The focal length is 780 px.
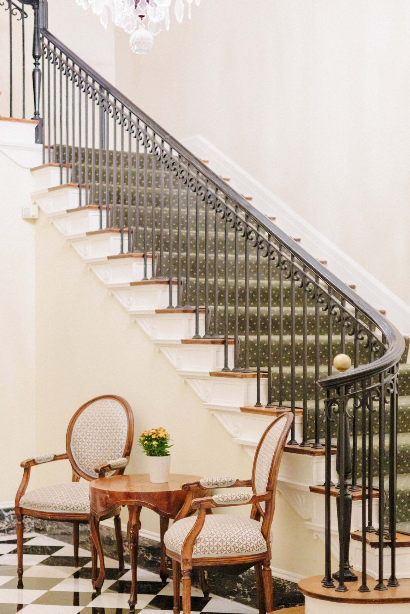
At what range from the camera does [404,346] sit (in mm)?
3400

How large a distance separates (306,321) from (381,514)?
5.04ft

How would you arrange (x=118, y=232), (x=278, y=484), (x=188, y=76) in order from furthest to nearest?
(x=188, y=76)
(x=118, y=232)
(x=278, y=484)

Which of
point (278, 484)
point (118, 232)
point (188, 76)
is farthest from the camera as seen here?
point (188, 76)

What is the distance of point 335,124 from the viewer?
5.90m

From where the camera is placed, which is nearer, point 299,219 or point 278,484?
point 278,484

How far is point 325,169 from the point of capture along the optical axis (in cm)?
601

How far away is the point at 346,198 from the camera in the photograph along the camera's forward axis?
5810 mm

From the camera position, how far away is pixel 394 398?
3.40m

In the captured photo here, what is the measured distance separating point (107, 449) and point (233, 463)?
3.79 feet

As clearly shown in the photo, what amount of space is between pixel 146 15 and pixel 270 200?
1.78 m

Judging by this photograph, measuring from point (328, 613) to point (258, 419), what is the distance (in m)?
1.17

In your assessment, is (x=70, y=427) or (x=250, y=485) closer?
(x=250, y=485)

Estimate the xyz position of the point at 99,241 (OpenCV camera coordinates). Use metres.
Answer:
(-0.73, -0.45, 5.44)

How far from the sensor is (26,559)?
5293 mm

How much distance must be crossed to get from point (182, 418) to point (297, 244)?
134cm

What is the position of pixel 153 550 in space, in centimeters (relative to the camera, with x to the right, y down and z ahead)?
(-32, 152, 487)

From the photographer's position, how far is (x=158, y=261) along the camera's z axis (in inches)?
203

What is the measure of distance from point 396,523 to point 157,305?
2.00 m

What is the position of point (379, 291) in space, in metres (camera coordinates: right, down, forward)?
(1.23, -0.11, 5.53)

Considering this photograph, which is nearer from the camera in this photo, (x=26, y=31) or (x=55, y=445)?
(x=55, y=445)

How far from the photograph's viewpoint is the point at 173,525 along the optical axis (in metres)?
3.91

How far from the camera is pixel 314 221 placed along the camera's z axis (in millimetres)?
6160
